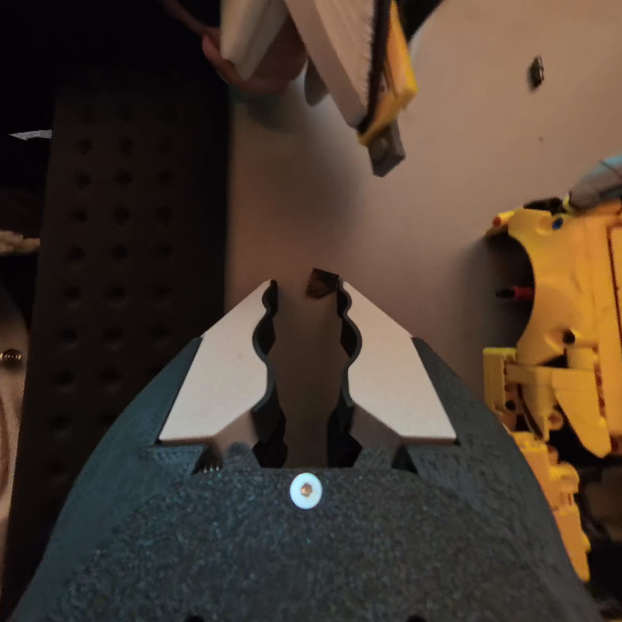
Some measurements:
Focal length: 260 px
Q: Camera distance of the dark perforated panel seen at <134, 269>?
A: 5.5 in
Q: How much more depth does pixel <573, 150> have than pixel <508, 574>?
A: 4.7 in
Q: Along the viewing direction, how far away is pixel <366, 207>?
A: 6.4 in
Q: Please tell me the depth of pixel <598, 370> as seen from the camera.
A: 4.0 in
Q: Measure how far the dark perforated panel seen at <134, 269> and pixel <573, 150> are from each other.
A: 10.5 in
Q: For this image, determine the depth of pixel <381, 279>.
A: 6.1 in
